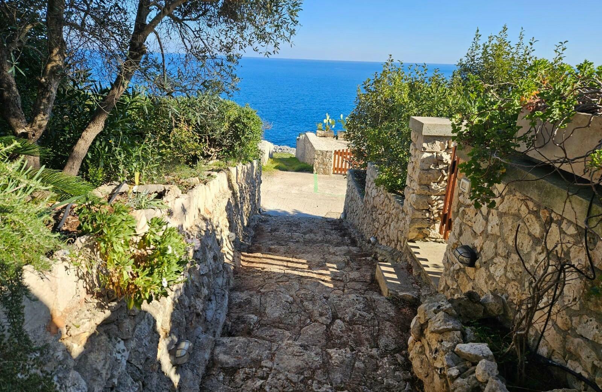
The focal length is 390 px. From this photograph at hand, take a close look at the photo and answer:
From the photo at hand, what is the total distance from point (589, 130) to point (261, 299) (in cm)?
374

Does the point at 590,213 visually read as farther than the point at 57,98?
No

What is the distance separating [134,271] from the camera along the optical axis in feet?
8.86

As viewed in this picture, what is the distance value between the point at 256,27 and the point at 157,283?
3.70 m

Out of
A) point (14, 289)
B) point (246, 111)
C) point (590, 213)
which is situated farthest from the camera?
point (246, 111)

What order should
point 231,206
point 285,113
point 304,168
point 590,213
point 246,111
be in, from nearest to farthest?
point 590,213 → point 231,206 → point 246,111 → point 304,168 → point 285,113

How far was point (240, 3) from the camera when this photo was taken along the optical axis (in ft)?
15.4

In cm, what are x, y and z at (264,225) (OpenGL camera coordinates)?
(-96, -78, -1020)

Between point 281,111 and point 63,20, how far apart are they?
2990 inches

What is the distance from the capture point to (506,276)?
3316mm

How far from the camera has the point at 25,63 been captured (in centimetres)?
403

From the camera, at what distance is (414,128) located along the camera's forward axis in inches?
233

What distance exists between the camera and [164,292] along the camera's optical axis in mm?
2771

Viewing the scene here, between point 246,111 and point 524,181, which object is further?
point 246,111

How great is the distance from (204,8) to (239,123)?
3.32m

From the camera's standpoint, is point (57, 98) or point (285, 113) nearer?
point (57, 98)

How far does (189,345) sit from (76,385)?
125cm

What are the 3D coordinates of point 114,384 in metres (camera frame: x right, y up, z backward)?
(-1.15, -1.17, -2.39)

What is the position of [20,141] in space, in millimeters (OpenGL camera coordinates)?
(-2381, 461, -3273)

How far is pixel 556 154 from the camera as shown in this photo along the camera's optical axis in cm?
271

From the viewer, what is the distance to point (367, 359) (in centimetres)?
367

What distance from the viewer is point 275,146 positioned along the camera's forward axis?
32062 mm

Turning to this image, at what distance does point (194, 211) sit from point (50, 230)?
2.69 metres
